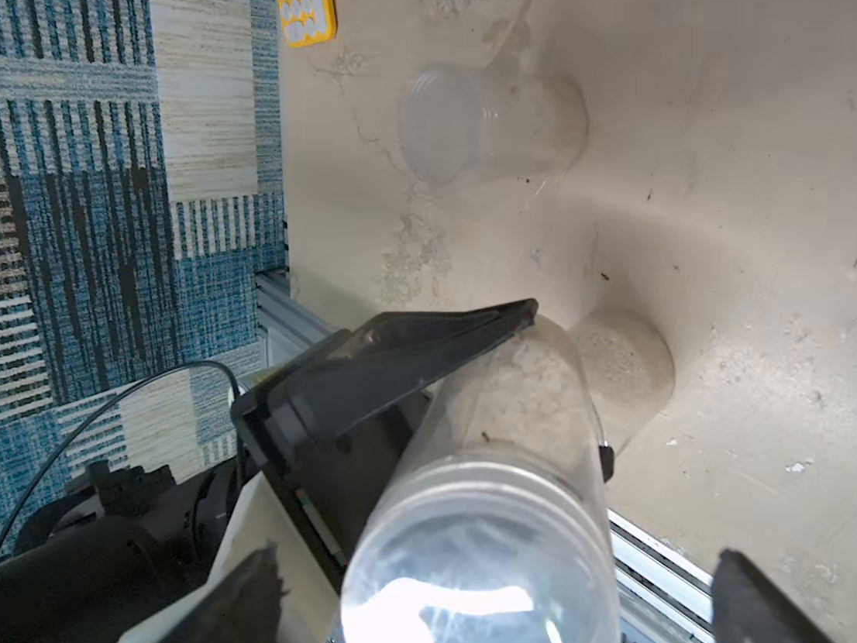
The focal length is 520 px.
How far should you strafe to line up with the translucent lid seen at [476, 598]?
left: 0.004 meters
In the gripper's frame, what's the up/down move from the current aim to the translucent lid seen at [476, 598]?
down: 0.005 meters
